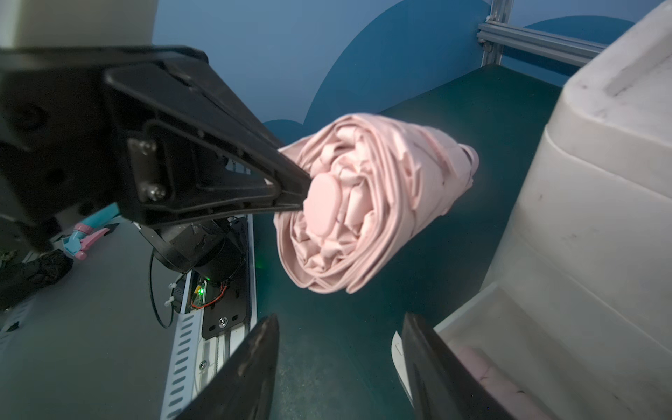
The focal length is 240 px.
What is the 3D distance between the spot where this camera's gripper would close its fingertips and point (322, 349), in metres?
0.244

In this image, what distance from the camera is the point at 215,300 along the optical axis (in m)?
0.374

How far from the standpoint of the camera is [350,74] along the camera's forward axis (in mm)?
593

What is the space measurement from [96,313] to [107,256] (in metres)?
0.147

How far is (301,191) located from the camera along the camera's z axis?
0.364 ft

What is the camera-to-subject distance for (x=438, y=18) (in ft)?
1.886

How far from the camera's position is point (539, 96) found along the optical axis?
53.1 cm

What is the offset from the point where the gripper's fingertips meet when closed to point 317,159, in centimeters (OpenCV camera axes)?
(-0.9, -6.8, 1.4)

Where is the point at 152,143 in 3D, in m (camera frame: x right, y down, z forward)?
(-0.076, -0.021, 0.097)

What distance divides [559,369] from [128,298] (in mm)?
641

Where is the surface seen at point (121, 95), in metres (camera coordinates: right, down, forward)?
(-0.078, -0.035, 0.086)

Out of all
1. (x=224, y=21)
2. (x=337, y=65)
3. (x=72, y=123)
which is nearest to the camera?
(x=72, y=123)

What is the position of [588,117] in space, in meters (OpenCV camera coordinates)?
(0.122, -0.036, 0.113)

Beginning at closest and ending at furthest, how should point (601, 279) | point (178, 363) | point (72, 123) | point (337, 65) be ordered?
point (72, 123), point (601, 279), point (178, 363), point (337, 65)

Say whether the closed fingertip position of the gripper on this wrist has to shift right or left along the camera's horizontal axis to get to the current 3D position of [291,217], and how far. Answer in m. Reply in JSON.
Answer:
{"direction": "left", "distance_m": 0.023}

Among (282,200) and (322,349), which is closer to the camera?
(282,200)

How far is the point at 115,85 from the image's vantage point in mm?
82

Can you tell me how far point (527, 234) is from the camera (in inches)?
7.06

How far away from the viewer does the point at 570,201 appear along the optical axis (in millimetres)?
139

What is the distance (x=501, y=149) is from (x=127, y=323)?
0.735 metres

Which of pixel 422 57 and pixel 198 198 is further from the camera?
pixel 422 57

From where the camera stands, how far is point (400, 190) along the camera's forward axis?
9.1 cm

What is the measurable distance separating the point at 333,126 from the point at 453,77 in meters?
0.734

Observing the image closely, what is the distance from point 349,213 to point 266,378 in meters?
0.063

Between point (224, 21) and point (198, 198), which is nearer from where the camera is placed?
point (198, 198)

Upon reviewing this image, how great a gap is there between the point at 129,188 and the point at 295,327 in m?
0.285

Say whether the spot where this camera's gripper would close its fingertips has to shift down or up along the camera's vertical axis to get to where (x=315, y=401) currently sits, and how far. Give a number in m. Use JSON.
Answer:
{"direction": "down", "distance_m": 0.165}
